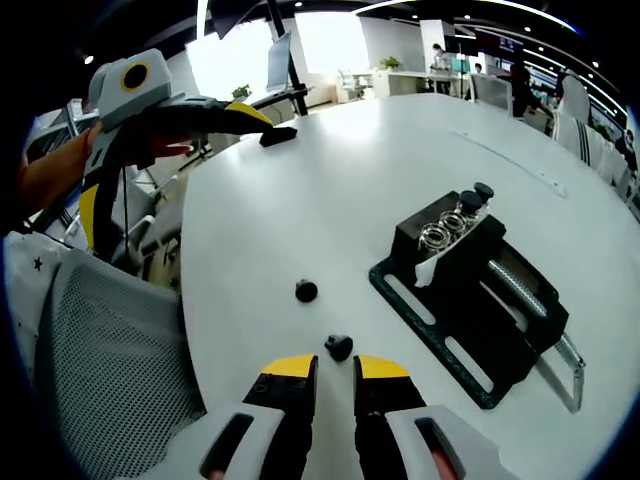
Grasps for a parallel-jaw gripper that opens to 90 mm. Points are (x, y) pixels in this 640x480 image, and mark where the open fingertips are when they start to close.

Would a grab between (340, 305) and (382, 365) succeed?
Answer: No

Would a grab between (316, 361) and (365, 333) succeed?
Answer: Yes

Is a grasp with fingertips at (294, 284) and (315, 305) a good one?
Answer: Yes

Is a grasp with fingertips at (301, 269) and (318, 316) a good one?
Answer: Yes

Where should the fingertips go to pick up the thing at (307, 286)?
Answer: [[286, 303], [327, 280]]

